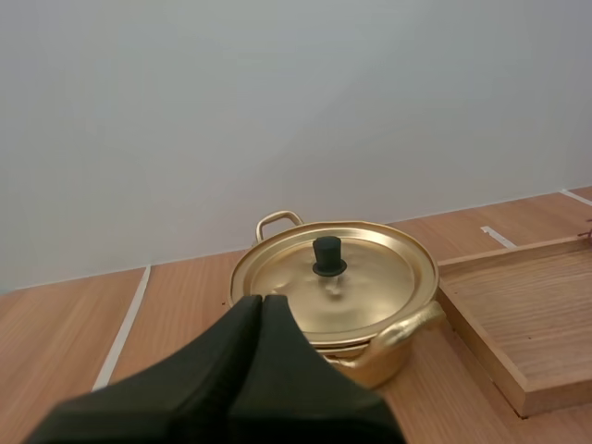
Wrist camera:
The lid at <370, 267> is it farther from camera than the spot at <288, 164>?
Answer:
no
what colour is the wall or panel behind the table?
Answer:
It's a plain light grey.
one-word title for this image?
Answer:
Cookware
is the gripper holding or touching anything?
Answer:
Doesn't look like it's holding anything
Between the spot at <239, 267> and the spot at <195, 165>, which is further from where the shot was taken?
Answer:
spot at <195, 165>
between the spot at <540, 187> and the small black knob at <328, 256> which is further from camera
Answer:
spot at <540, 187>
